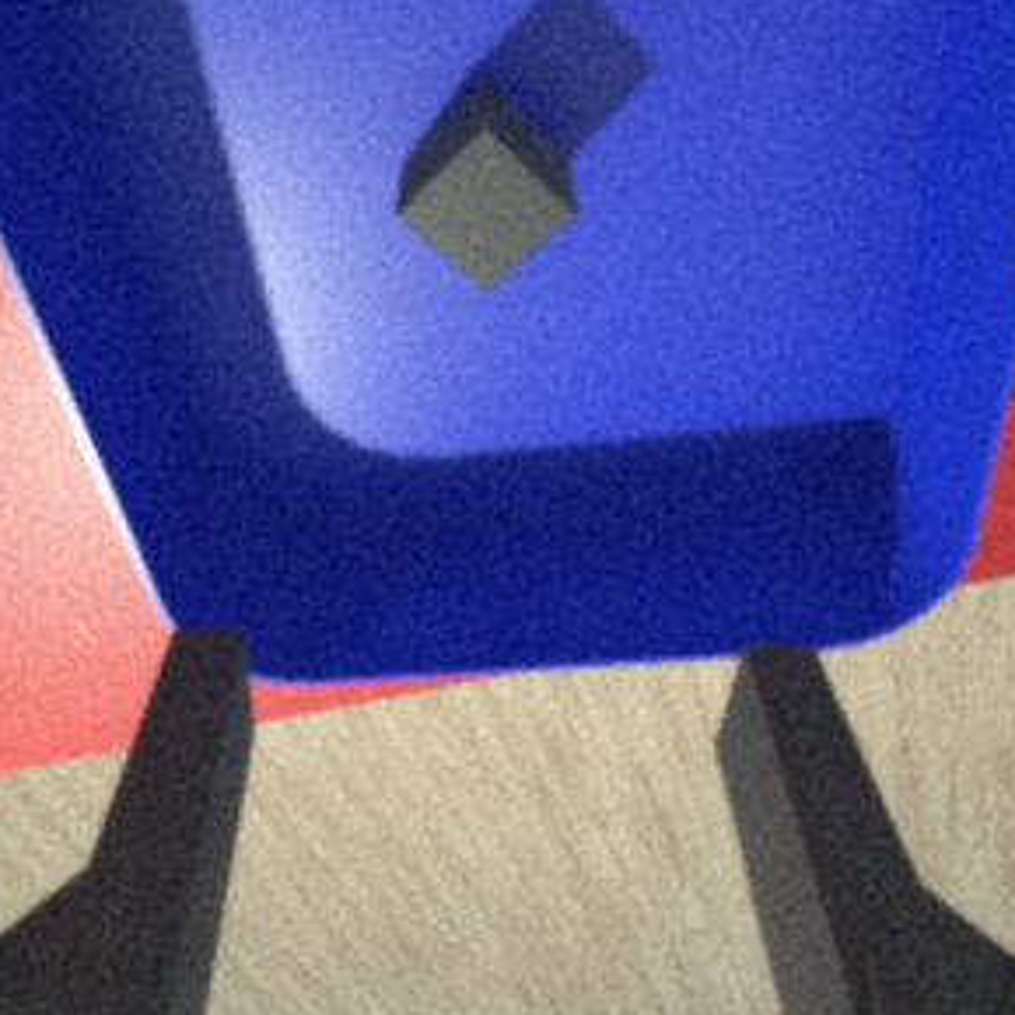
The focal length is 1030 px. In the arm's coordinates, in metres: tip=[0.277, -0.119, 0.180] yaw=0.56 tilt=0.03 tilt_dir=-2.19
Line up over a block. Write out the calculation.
Block: at (484, 187)
Going straight down, the gripper lands at: (487, 204)
Offset right in the image ≈ 0.000 m
Offset up in the image ≈ 0.005 m
Image right, in the arm's axes = (cos(yaw), sin(yaw)) = (cos(0.56), sin(0.56)) = (0.847, 0.531)
Image up, in the arm's axes = (-sin(yaw), cos(yaw)) = (-0.531, 0.847)
Move = offset right * image right + offset up * image up = 0.000 * (0.847, 0.531) + 0.005 * (-0.531, 0.847) = (-0.003, 0.004) m
Target = tip + move = (0.277, -0.119) + (-0.003, 0.004) = (0.274, -0.115) m
Length of the move = sqrt((-0.003)^2 + 0.004^2) = 0.005 m
Lined up to begin with (within 0.02 m)? 0.005 < 0.02, so yes
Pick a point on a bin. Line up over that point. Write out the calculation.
Bin: at (701, 75)
Going straight down, the gripper lands at: (487, 204)
Offset right in the image ≈ 0.054 m
Offset up in the image ≈ 0.024 m
Image right, in the arm's axes = (cos(yaw), sin(yaw)) = (cos(0.56), sin(0.56)) = (0.847, 0.531)
Image up, in the arm's axes = (-sin(yaw), cos(yaw)) = (-0.531, 0.847)
Move = offset right * image right + offset up * image up = 0.054 * (0.847, 0.531) + 0.024 * (-0.531, 0.847) = (0.033, 0.049) m
Target = tip + move = (0.277, -0.119) + (0.033, 0.049) = (0.310, -0.070) m
Length of the move = sqrt(0.033^2 + 0.049^2) = 0.059 m
Lined up to begin with (within 0.02 m)? 0.059 >= 0.02, so no
